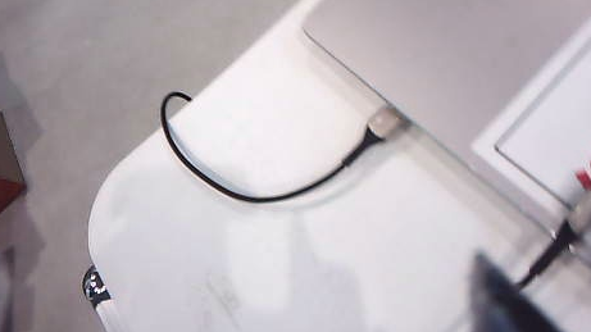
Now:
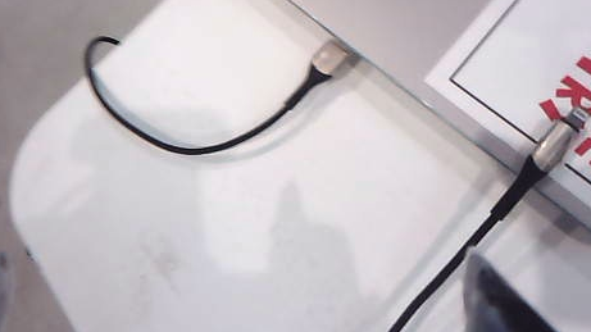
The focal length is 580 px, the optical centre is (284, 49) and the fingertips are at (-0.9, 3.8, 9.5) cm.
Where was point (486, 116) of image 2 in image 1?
[526, 182]
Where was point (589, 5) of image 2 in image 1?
out of view
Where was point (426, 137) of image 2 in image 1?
[471, 199]
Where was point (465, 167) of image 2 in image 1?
[506, 228]
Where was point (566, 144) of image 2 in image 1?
out of view
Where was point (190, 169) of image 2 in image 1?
[254, 217]
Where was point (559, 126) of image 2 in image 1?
out of view
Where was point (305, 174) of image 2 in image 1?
[359, 228]
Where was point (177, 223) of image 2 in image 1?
[240, 266]
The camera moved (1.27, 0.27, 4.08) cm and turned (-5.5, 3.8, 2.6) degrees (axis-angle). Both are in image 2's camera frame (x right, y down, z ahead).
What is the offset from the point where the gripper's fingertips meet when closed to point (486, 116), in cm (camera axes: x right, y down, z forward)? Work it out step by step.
Match in image 1: (526, 182)
Lens distortion: small
With the camera's turn undone = (526, 182) rotated by (5.5, -3.8, -2.6) degrees = (483, 112)
Shift in y = 112 - 116 = -4 px, too small to triangulate
Depth by eye ~ 23.5 cm
Right of the camera = (x - centre x) * depth / focal length = (486 - 284) * 23.5 / 580 = 8.2 cm
Down from the camera = (y - centre y) * depth / focal length = (116 - 49) * 23.5 / 580 = 2.7 cm
Offset = (right, down, depth) - fingertips = (8.2, 2.7, 23.5) - (-0.9, 3.8, 9.5) = (9.1, -1.1, 14.0) cm
Between the fingers? no
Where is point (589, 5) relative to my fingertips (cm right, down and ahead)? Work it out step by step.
Match in image 1: out of view, so can't triangulate
Depth by eye ~ 23.3 cm
Right of the camera ~ 12.1 cm
Down from the camera ~ -1.7 cm
Offset = (right, down, depth) - fingertips = (12.1, -1.7, 23.3) - (-0.9, 3.8, 9.5) = (13.0, -5.5, 13.8) cm
Between the fingers? no
